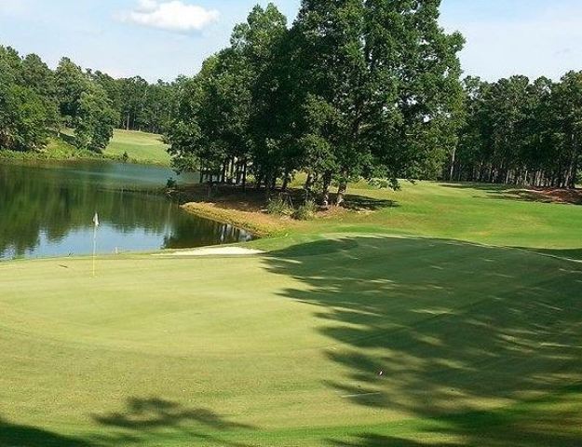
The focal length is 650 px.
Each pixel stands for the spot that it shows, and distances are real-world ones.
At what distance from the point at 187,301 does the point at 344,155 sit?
38.3 meters

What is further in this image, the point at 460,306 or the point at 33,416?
the point at 460,306

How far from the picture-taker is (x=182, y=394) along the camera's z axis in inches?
444

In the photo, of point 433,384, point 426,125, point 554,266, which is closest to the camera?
point 433,384

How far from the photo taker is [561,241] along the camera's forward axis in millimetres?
42781

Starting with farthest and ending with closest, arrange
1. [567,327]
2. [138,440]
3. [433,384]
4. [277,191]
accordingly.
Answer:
[277,191] → [567,327] → [433,384] → [138,440]

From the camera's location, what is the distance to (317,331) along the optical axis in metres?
15.3

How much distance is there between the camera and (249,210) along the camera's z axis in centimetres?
5756

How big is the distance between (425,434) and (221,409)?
3.35m

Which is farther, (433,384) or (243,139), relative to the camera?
(243,139)

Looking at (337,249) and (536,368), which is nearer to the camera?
(536,368)

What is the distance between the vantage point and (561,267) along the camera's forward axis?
25406 mm

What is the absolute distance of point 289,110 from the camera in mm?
59000

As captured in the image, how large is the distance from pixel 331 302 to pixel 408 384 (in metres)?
5.62

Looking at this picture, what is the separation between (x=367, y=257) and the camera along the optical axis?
84.1 feet

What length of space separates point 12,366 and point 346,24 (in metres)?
45.2

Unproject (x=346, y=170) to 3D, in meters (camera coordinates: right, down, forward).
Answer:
(4.71, -4.43, 54.53)

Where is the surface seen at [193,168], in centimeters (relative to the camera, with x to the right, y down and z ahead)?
(-1082, -613, 7162)

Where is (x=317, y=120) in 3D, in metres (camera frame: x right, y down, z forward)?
(2.13, -8.39, 52.78)

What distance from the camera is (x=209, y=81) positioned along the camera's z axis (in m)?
71.3

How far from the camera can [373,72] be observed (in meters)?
52.8

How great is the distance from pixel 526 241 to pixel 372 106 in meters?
18.9

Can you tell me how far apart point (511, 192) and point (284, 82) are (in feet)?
107
